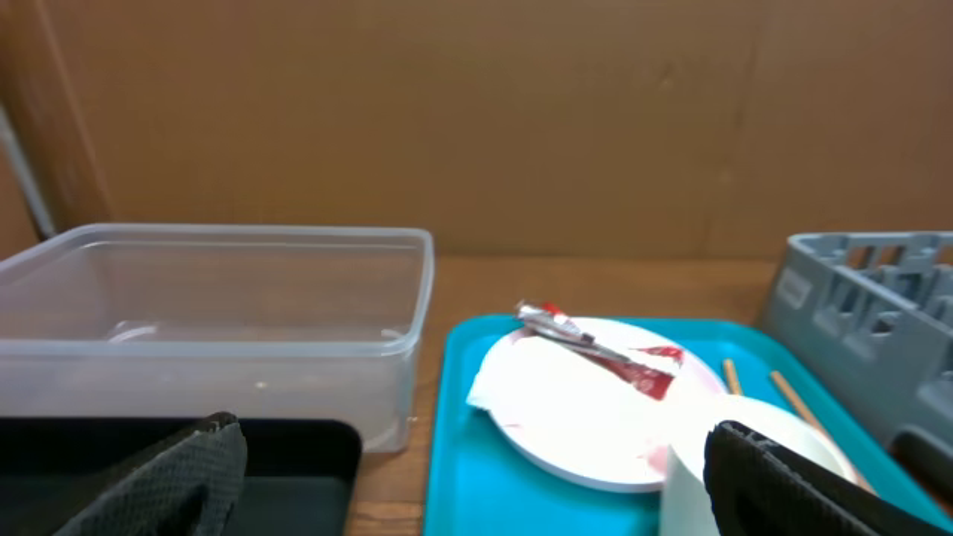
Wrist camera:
relative to the black tray at [54, 448], is the small white cup at [679, 508] left or right in the picture?
a: left b: right
b: right

From the camera's view, is the gripper positioned to the right of the white plate at [617, 471]?
a: Yes b: No
b: No

